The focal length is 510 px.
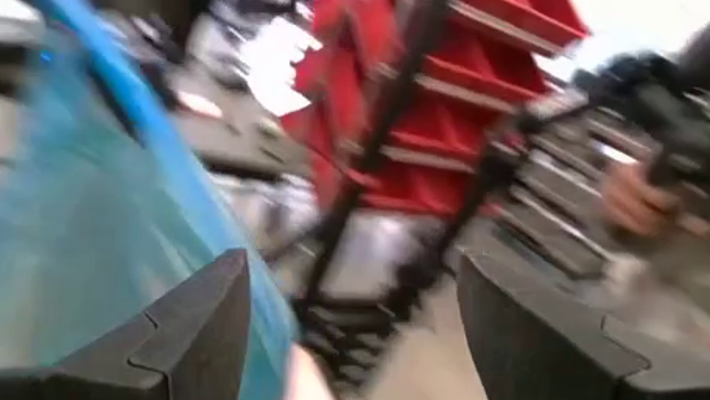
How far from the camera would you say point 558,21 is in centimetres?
245.2

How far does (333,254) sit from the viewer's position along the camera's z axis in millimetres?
823

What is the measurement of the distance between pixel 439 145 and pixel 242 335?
2.375 meters

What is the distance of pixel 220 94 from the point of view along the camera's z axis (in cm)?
138.4

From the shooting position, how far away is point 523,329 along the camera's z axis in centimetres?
8.1

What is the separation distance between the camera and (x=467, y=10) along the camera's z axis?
6.995 ft

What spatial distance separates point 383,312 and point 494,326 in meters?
0.941

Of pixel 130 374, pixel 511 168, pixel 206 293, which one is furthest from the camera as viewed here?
pixel 511 168

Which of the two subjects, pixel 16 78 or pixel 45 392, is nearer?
pixel 45 392

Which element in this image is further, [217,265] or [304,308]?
[304,308]

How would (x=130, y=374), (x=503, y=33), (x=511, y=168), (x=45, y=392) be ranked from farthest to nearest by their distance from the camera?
(x=503, y=33), (x=511, y=168), (x=130, y=374), (x=45, y=392)

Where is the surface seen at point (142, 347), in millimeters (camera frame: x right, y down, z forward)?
(-27, 18, 62)

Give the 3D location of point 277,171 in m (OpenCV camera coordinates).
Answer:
(-0.173, -0.063, 1.109)

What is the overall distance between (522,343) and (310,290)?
79.1 centimetres

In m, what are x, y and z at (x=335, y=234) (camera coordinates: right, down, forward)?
(-0.033, 0.054, 0.801)

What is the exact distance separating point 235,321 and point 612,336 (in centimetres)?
5.8

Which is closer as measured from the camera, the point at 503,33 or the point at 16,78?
the point at 16,78

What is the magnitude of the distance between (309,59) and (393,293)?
1.753 m

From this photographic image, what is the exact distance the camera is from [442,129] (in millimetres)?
2466

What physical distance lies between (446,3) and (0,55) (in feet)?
2.403

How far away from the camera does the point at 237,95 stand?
1.434m

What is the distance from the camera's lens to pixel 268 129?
128.8 cm

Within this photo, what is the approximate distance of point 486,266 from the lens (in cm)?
9.6
